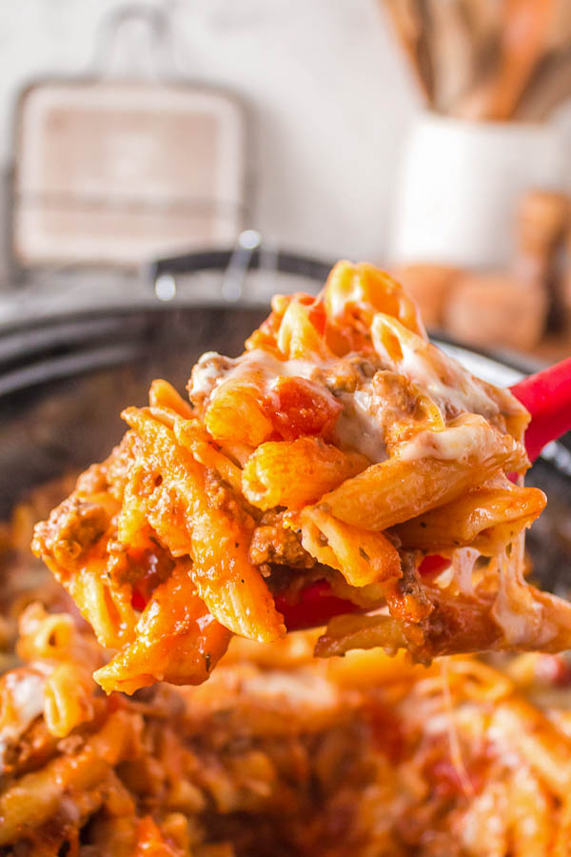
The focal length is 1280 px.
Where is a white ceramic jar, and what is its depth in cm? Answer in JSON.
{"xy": [469, 188], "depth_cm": 104.8}
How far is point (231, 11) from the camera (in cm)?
110.6
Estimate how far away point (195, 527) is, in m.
0.46
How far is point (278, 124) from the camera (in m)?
1.16
